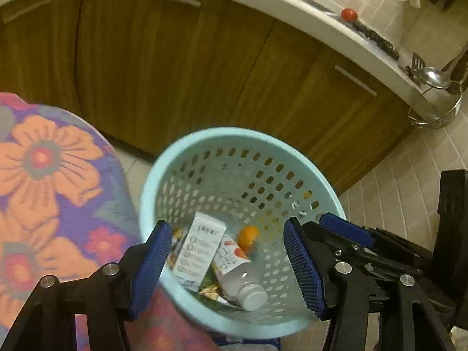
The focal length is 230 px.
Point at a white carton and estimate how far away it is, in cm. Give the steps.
Location: (206, 231)
Edges: (182, 245), (213, 258)
Size in pixels = √((213 - 182)² + (258 - 245)²) = 34 px
Physical size ≈ 5.3 cm
Distance = focal length · physical size / size in pixels = 230 · 5.3 / 34 = 35.9 cm
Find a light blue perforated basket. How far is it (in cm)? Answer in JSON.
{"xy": [237, 176], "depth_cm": 38.6}
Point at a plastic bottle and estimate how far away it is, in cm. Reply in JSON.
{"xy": [233, 268], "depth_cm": 33.2}
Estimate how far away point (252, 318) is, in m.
0.23
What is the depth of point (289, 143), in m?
0.72
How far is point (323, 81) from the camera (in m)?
0.53
